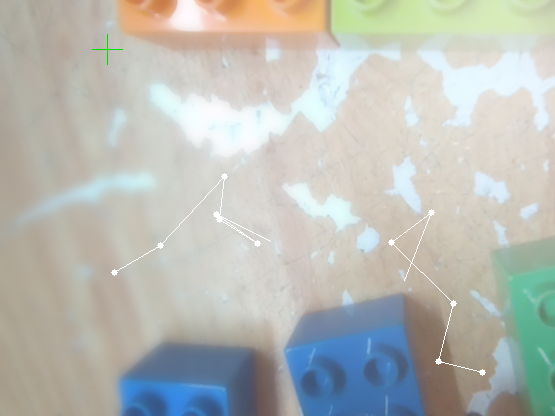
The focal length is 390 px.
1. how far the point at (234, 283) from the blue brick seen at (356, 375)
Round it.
about 5 centimeters
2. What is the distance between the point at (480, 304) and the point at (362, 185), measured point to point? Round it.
about 5 centimeters
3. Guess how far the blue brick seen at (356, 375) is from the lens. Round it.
about 10 centimeters
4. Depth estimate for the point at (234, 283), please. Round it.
about 12 centimeters
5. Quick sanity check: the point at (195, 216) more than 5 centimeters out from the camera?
yes
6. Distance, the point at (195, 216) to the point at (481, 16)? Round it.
about 9 centimeters
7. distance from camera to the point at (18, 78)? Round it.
about 13 centimeters
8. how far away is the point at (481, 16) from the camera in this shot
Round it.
about 7 centimeters
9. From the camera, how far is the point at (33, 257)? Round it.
about 14 centimeters
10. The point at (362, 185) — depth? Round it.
about 11 centimeters
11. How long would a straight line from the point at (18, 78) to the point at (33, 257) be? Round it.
about 5 centimeters
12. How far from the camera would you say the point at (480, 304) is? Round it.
about 10 centimeters
